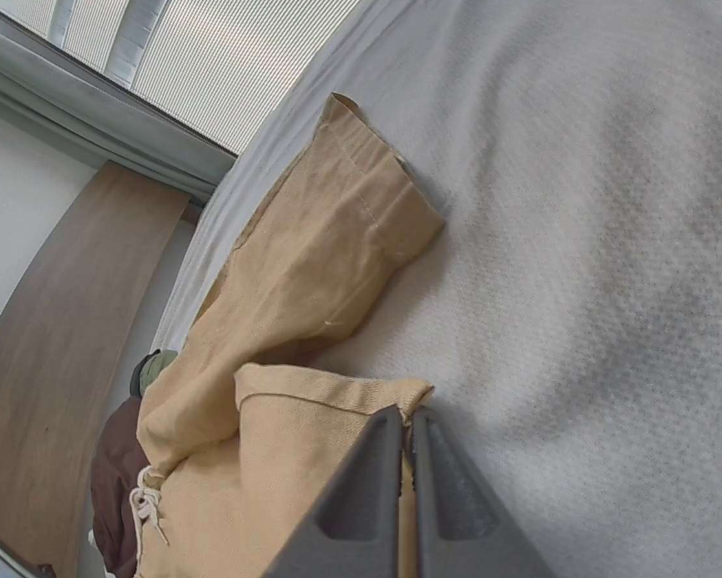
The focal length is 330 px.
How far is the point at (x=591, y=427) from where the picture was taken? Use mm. Approx. 61 mm
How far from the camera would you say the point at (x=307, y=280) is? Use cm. Approx. 13.0 cm
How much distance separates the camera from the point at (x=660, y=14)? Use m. Approx. 0.059 m
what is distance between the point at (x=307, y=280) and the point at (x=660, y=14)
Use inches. Approx. 6.3 in
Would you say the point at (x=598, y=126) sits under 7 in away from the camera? Yep
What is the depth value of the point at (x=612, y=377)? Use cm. Approx. 6.0 cm
